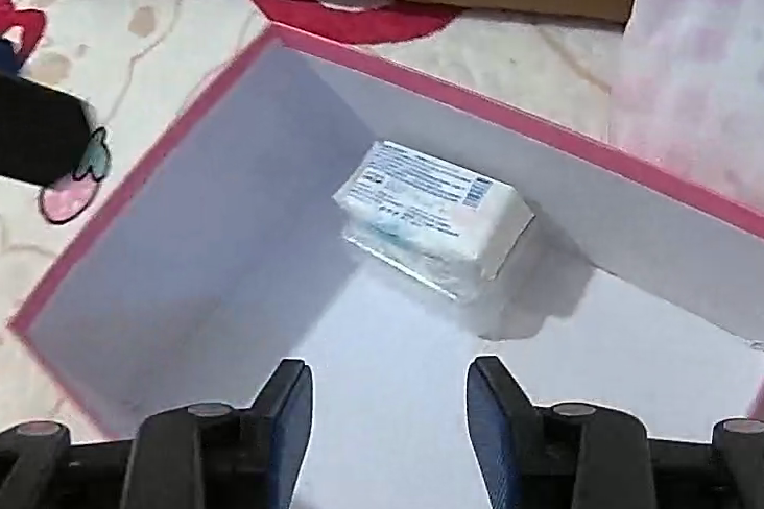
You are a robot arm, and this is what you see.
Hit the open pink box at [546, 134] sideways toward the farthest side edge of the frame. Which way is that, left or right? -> Left.
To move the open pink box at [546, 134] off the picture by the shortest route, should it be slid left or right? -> Right.
